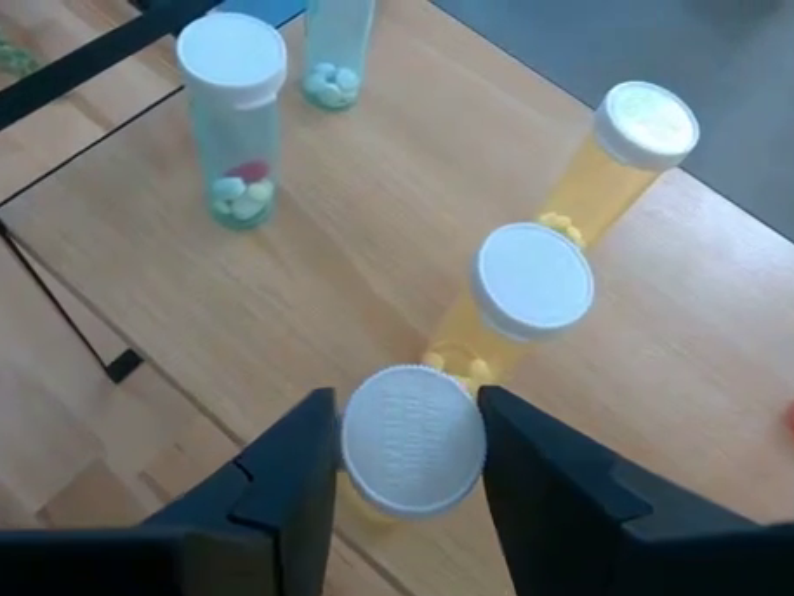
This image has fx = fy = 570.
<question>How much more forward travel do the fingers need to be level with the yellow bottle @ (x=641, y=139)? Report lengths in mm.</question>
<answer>56</answer>
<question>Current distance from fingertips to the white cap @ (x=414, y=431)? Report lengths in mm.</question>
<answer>11</answer>
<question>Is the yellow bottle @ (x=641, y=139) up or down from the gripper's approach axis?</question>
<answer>up</answer>
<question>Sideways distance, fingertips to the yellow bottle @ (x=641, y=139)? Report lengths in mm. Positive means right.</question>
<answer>+62</answer>
